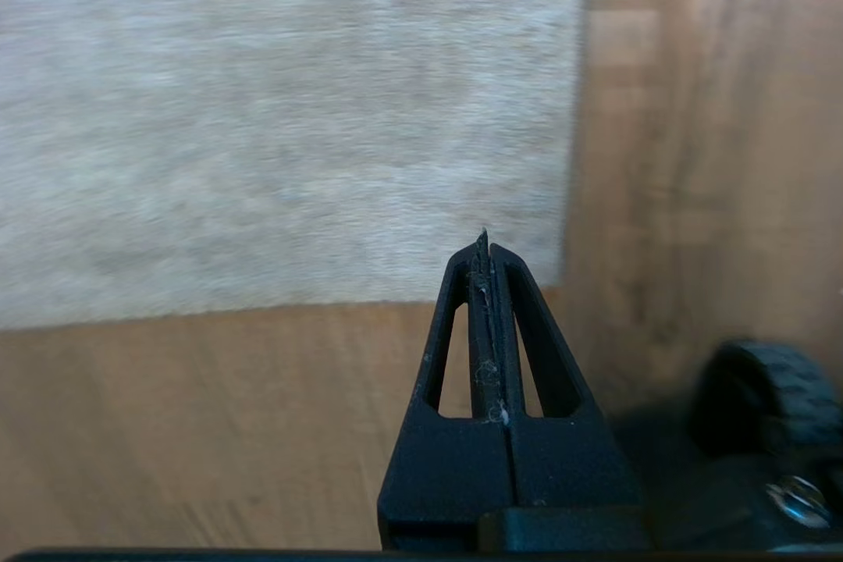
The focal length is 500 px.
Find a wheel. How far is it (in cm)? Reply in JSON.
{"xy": [765, 408], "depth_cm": 47.1}
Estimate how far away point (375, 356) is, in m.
0.55
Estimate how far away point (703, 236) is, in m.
0.49
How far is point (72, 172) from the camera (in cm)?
42.5
